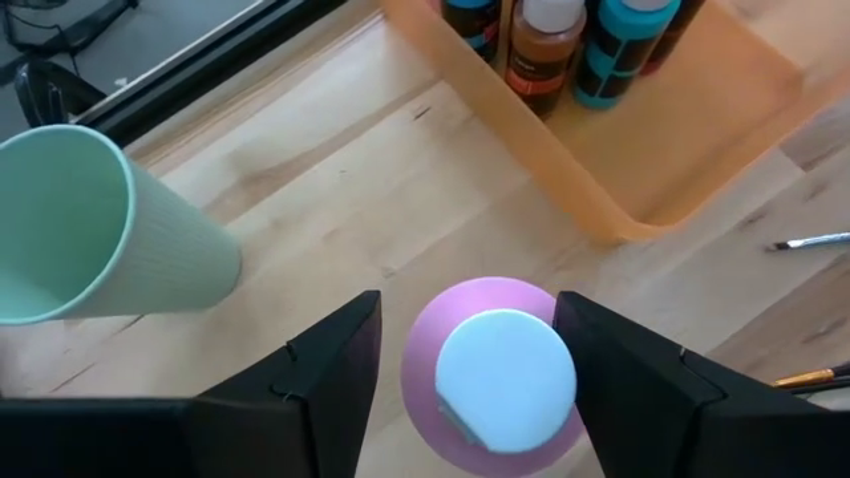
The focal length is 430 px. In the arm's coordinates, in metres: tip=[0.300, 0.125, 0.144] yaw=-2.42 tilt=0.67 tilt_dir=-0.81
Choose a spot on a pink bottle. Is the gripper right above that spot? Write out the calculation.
Pink bottle: at (494, 379)
Spot straight below the gripper: (467, 317)
Gap right in the image ≈ 0.004 m
Gap up in the image ≈ -0.015 m
Image right, in the arm's axes = (cos(yaw), sin(yaw)) = (cos(-2.42), sin(-2.42)) = (-0.751, -0.661)
Image up, in the arm's axes = (-sin(yaw), cos(yaw)) = (0.661, -0.751)
Move = gap right × image right + gap up × image up = 0.004 × (-0.751, -0.661) + (-0.015) × (0.661, -0.751) = (-0.013, 0.009) m
Goal = tip + move = (0.300, 0.125) + (-0.013, 0.009) = (0.287, 0.134) m
Length of the move = √((-0.013)² + 0.009²) = 0.016 m
Lined up (within 0.02 m)? 0.016 < 0.02, so yes
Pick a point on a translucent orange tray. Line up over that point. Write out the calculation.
Translucent orange tray: at (664, 159)
Spot straight below the gripper: (467, 317)
Gap right in the image ≈ 0.124 m
Gap up in the image ≈ 0.107 m
Image right, in the arm's axes = (cos(yaw), sin(yaw)) = (cos(-2.42), sin(-2.42)) = (-0.751, -0.661)
Image up, in the arm's axes = (-sin(yaw), cos(yaw)) = (0.661, -0.751)
Move = gap right × image right + gap up × image up = 0.124 × (-0.751, -0.661) + 0.107 × (0.661, -0.751) = (-0.022, -0.162) m
Goal = tip + move = (0.300, 0.125) + (-0.022, -0.162) = (0.278, -0.037) m
Length of the move = √((-0.022)² + (-0.162)²) = 0.163 m
Lined up before moving (within 0.02 m)? 0.163 ≥ 0.02, so no
